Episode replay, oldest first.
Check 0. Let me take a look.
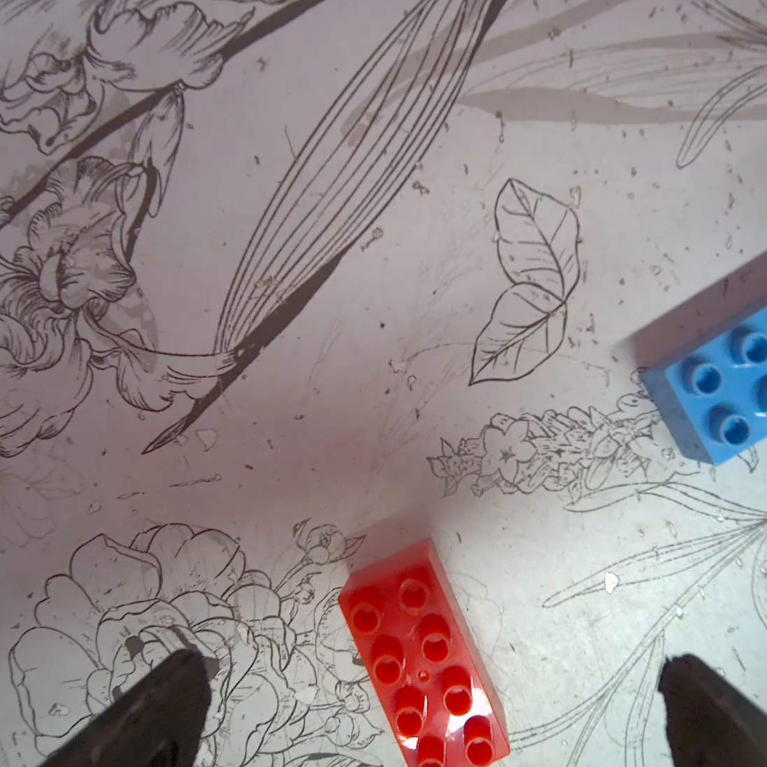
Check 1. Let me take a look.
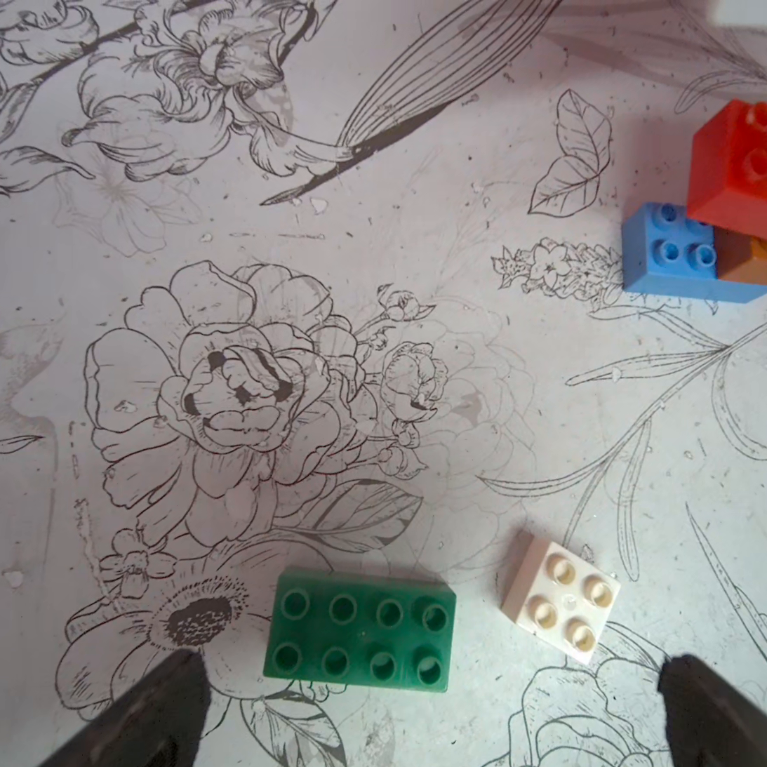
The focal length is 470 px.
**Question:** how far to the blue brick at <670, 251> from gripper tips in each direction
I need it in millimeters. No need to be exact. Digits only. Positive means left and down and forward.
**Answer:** (-100, -55, 148)

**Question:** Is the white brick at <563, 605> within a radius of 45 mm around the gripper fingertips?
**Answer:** nope

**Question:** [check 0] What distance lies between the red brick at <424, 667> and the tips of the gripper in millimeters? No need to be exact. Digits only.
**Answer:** 57

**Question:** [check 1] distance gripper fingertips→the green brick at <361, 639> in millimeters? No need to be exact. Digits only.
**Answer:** 78

